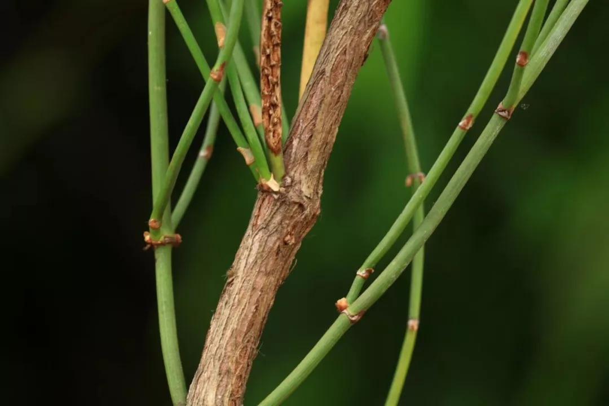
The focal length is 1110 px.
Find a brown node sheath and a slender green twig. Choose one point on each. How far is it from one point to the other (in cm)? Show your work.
Brown node sheath: at (162, 241), depth ~ 11.0 cm
Slender green twig: at (198, 163), depth ~ 12.5 cm
Gap in the image plane ~ 0.9 cm
Depth gap = 12.5 - 11.0 = 1.5 cm
Straight-line distance = sqrt(gap in the image plane**2 + depth gap**2) = sqrt(0.9**2 + 1.5**2) = 1.7 cm
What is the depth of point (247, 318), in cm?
10.3
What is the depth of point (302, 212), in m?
0.103
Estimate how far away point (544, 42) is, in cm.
10.3
